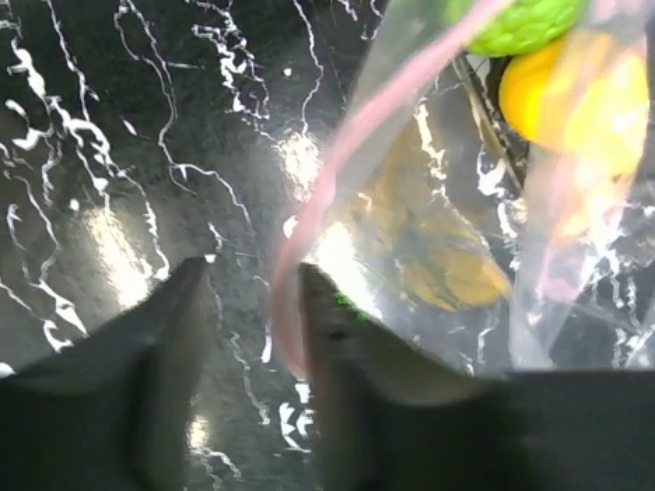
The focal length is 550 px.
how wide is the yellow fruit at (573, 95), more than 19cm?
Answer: no
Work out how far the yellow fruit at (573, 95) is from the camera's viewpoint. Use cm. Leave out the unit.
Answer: 29.3
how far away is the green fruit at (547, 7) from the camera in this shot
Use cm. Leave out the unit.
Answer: 26.4
